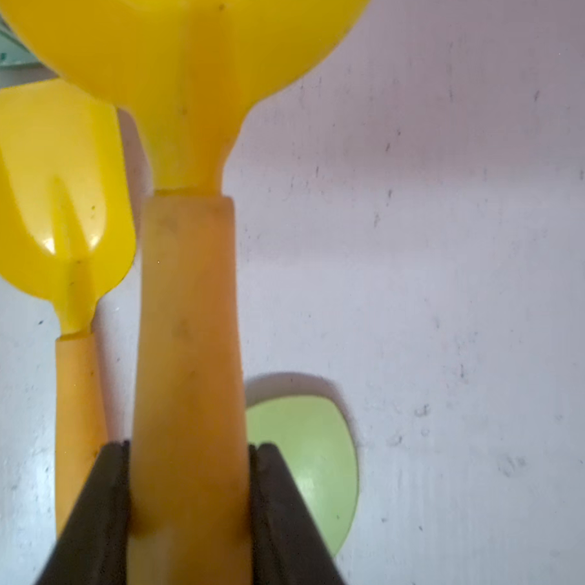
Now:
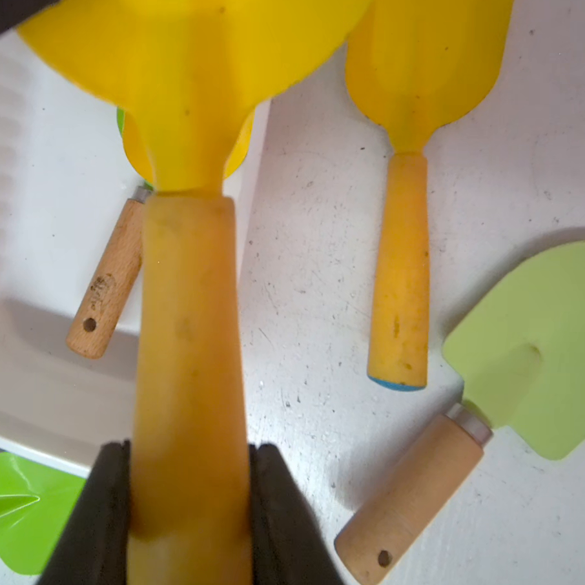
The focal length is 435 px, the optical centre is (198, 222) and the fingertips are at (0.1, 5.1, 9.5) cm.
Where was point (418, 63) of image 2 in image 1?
[69, 226]
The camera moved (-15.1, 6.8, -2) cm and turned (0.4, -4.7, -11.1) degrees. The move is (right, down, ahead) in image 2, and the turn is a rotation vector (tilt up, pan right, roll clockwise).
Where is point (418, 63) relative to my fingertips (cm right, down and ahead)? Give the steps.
Match in image 1: (69, 226)
Lens distortion: small
With the camera's turn undone = (69, 226) rotated by (-0.4, 4.7, 11.1) degrees = (108, 208)
Disparity in x = 108 - 418 = -310 px
Pixels from centre = 108 - 198 = -90 px
Depth = (focal length * move right - pixels from centre * move ahead) / disparity = (435 * (-15.1) - (-90) * (-2)) / (-310) = (-6568.5 - 180) / (-310) = -6748.5 / (-310) = 21.8 cm
Right of the camera ~ 11.1 cm
Down from the camera ~ -7.5 cm
Offset = (right, down, depth) - fingertips = (11.1, -7.5, 21.8) - (0.1, 5.1, 9.5) = (11.0, -12.6, 12.3) cm
Between the fingers? no
